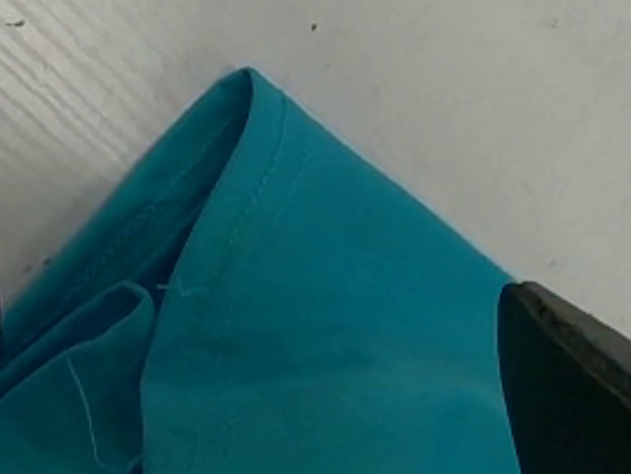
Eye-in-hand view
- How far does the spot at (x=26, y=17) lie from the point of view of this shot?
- ~20.9 centimetres
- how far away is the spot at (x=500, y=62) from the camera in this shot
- ~26.4 centimetres
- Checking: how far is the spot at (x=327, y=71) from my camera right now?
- ~24.2 centimetres
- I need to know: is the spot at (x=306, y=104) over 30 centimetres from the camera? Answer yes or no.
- No
